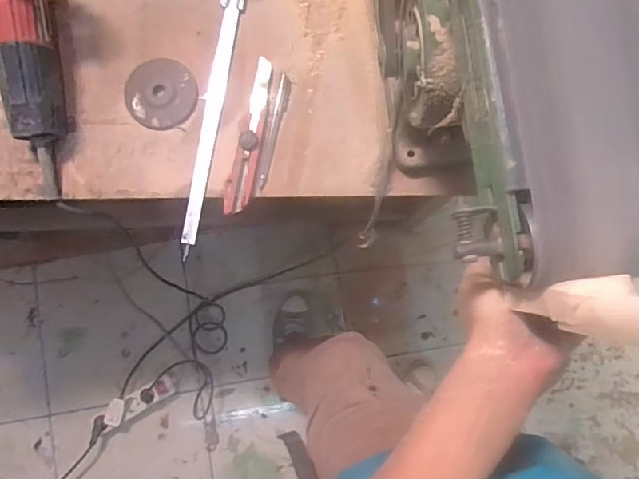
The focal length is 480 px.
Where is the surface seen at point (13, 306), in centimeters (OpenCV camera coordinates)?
(-79.7, 17.6, 125.9)

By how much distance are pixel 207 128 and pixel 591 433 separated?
121.9 centimetres

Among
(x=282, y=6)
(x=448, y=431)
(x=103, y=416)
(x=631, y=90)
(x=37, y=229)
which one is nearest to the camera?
(x=631, y=90)

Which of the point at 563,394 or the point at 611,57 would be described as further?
the point at 563,394

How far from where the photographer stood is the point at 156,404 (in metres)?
1.23

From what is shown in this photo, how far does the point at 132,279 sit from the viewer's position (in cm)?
124.0

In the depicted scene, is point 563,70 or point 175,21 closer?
point 563,70

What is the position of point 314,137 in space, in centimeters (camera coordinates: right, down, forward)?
(-0.6, -12.5, 59.2)

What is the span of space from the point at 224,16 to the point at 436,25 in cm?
30.5

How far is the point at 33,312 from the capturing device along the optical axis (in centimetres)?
127.1

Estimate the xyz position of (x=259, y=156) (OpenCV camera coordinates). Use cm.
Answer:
(-7.3, -10.0, 58.2)

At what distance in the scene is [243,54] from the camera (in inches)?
23.49

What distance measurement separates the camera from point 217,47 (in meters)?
0.60

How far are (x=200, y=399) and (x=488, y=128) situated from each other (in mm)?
1105

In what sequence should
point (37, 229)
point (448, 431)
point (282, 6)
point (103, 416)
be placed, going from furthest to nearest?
point (37, 229) → point (103, 416) → point (282, 6) → point (448, 431)

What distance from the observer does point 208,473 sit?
4.025 ft

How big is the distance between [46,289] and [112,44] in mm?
909

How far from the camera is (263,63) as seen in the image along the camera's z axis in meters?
0.59

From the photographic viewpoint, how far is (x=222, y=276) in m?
1.25

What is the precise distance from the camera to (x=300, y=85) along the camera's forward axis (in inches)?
23.44

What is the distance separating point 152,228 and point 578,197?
45.72 inches

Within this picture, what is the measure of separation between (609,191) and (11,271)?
138.8cm
